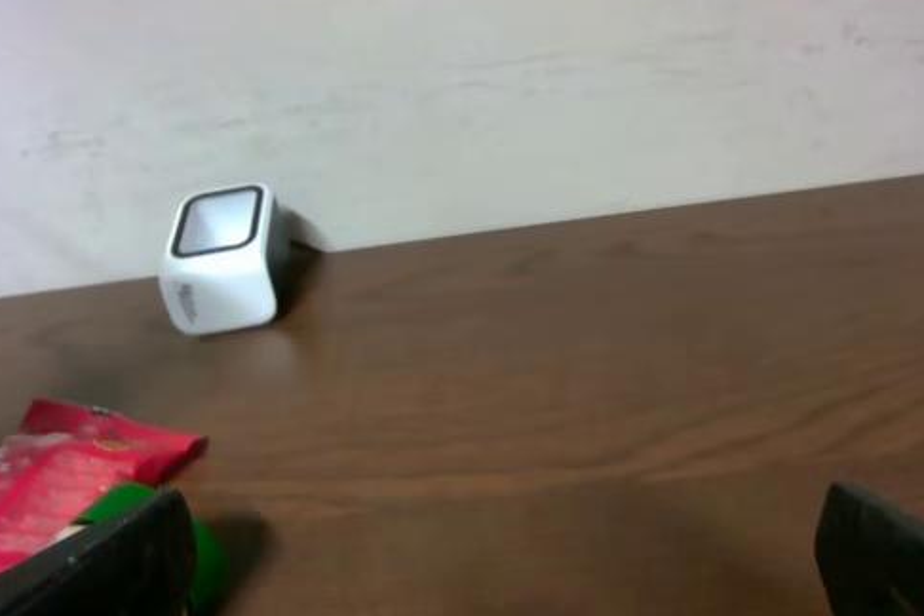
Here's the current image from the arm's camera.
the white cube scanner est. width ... 0.099 meters.
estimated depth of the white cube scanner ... 0.493 meters.
